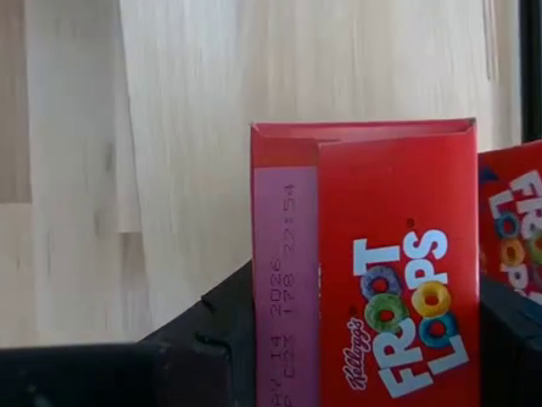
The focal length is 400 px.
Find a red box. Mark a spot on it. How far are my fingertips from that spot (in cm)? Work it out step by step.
Where the fingertips would meet: pixel (355, 267), depth: about 10.9 cm
Red box: pixel (364, 191), depth: about 7.1 cm
Ahead = object depth - fingertip depth = 7.1 - 10.9 = -3.8 cm
Right of the fingertips: about -0.2 cm
Down from the fingertips: about -2.0 cm
Total distance = sqrt(ahead^2 + right^2 + down^2) = sqrt((-3.8)^2 + (-0.2)^2 + (-2.0)^2) = 4.3 cm
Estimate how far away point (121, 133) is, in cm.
22.7
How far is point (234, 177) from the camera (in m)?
0.20
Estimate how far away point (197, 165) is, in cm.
19.5
